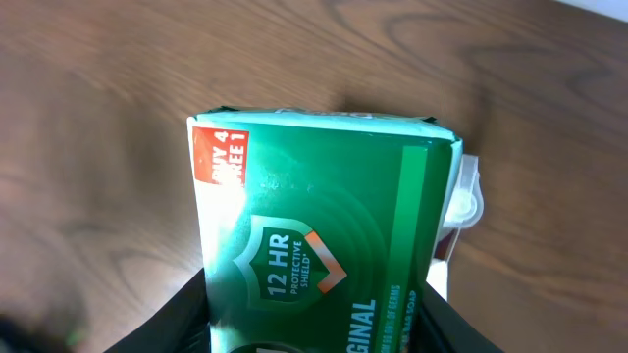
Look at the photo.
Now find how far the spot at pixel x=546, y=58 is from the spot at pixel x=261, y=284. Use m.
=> Best guess: 0.485 m.
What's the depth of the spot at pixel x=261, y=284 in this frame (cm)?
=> Approximately 6.7 cm.
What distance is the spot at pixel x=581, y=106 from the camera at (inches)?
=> 15.3 in.
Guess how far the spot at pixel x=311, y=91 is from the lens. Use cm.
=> Its depth is about 43.8 cm.
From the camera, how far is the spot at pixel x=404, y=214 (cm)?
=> I'd estimate 6.1 cm.
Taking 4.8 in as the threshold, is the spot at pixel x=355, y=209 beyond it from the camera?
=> No
